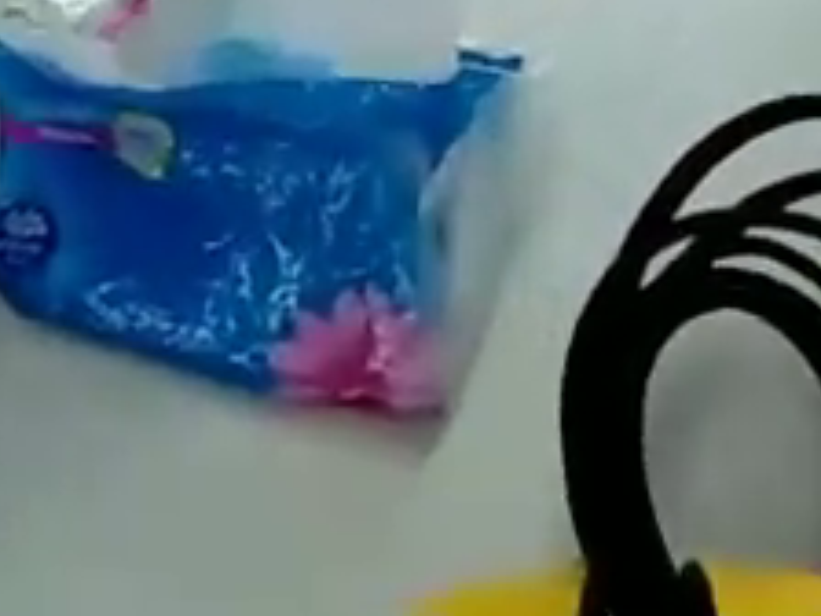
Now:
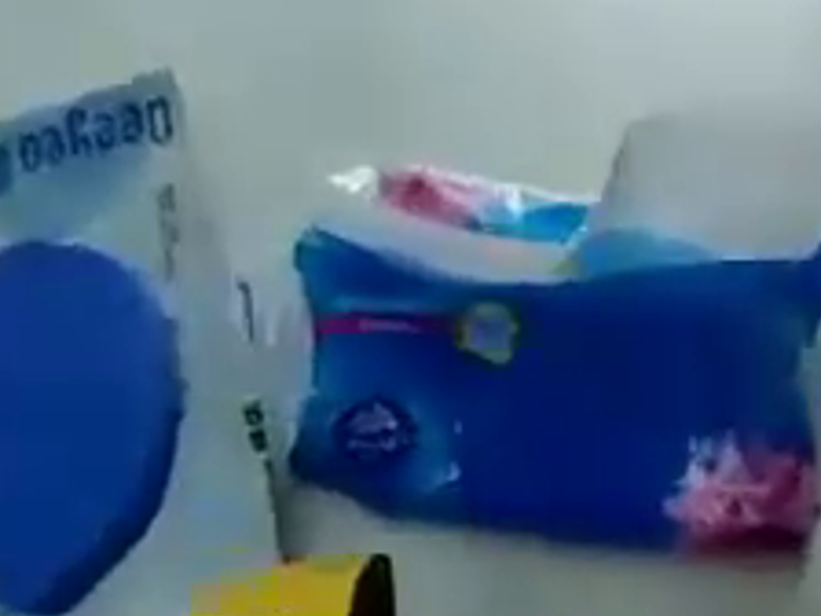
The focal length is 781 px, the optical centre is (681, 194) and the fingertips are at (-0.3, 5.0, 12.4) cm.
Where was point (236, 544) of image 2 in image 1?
out of view
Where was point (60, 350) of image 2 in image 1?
out of view
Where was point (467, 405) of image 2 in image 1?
[108, 215]
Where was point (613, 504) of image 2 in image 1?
[226, 333]
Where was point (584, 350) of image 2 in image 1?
[213, 167]
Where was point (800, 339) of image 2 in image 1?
[422, 171]
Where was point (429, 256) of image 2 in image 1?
[66, 60]
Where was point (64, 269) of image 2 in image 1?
out of view
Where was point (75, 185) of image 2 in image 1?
out of view
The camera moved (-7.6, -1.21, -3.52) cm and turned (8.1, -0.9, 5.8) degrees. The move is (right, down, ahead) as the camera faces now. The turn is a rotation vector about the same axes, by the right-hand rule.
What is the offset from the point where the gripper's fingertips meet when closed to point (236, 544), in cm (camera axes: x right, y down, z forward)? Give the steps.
Same point in image 1: out of view, so can't triangulate
Estimated depth: about 14.4 cm
Right of the camera: about -10.2 cm
Down from the camera: about 8.0 cm
From the fingertips = (right, down, depth) - fingertips = (-10.2, 8.0, 14.4) - (-0.3, 5.0, 12.4) = (-9.9, 3.0, 2.0) cm
Between the fingers? no
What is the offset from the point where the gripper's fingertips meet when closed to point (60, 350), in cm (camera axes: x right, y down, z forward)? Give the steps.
Same point in image 1: out of view, so can't triangulate
Estimated depth: about 15.7 cm
Right of the camera: about -16.7 cm
Down from the camera: about 4.2 cm
From the fingertips = (right, down, depth) - fingertips = (-16.7, 4.2, 15.7) - (-0.3, 5.0, 12.4) = (-16.4, -0.8, 3.3) cm
Between the fingers? no
